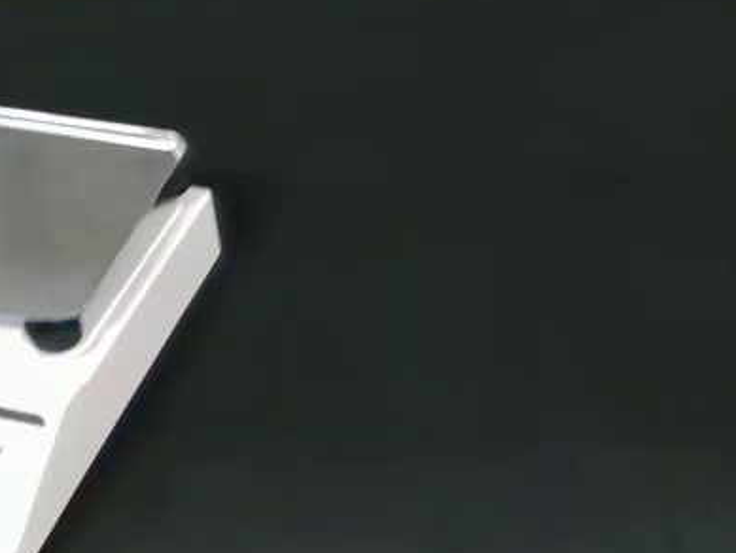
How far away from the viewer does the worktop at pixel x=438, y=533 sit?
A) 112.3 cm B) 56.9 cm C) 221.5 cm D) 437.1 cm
B

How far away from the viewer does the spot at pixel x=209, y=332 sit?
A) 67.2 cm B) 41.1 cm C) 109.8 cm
A

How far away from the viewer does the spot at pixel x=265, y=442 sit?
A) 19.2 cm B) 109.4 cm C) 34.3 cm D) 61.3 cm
D

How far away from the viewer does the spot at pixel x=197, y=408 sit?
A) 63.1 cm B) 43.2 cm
A

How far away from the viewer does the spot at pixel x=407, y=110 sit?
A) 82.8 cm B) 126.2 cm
A

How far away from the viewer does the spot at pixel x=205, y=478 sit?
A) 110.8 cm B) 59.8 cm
B

